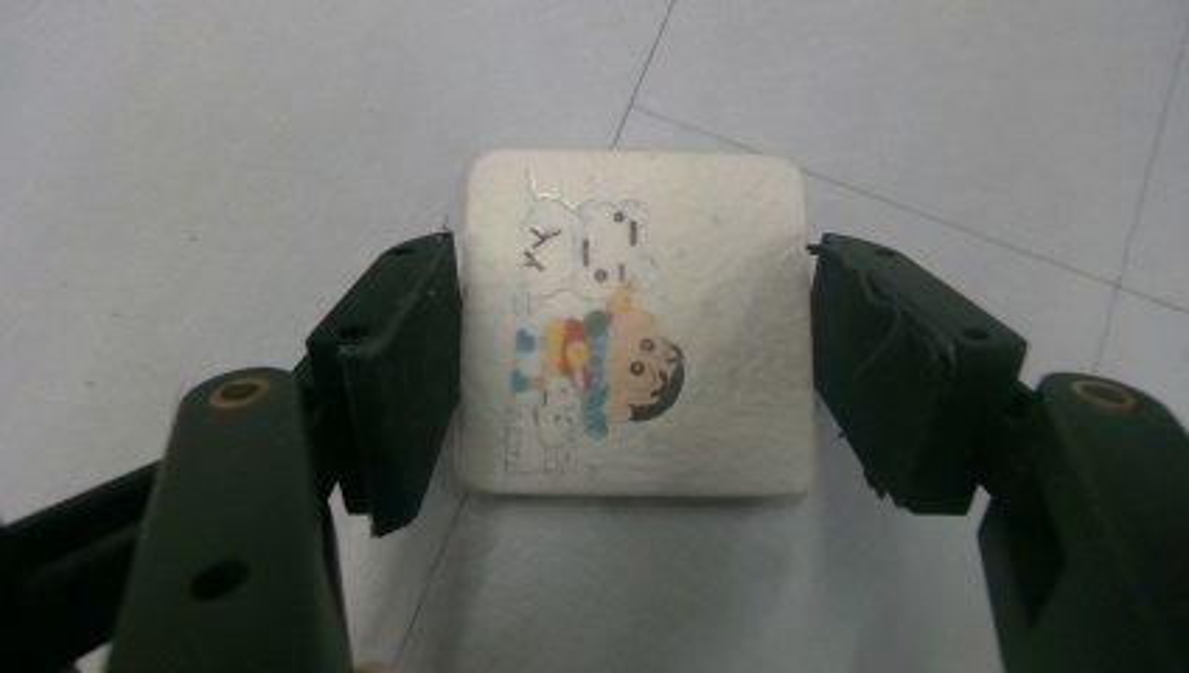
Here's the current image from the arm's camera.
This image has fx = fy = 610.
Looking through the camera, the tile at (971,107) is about 4 in away.
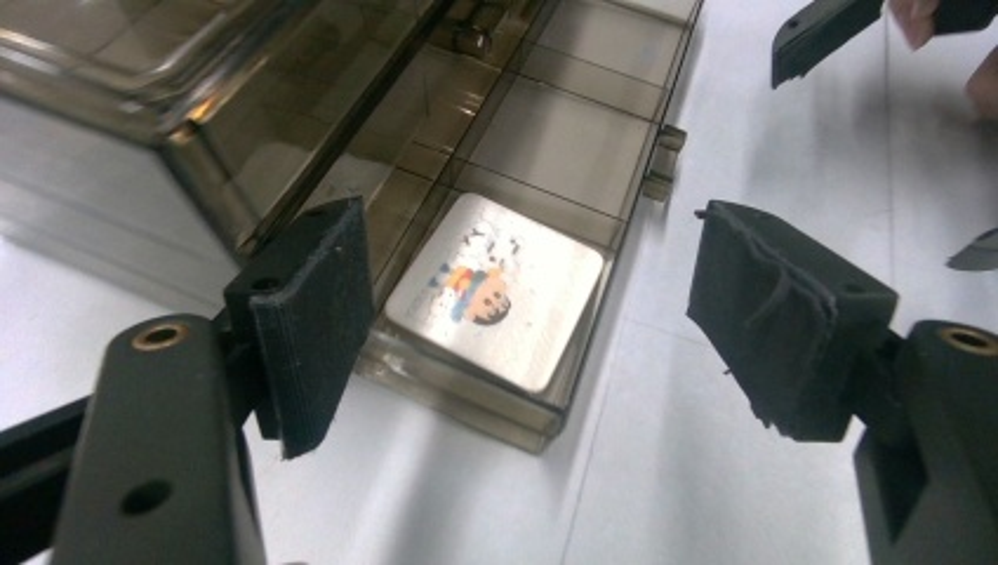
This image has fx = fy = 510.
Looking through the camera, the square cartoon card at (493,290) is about 7 in away.
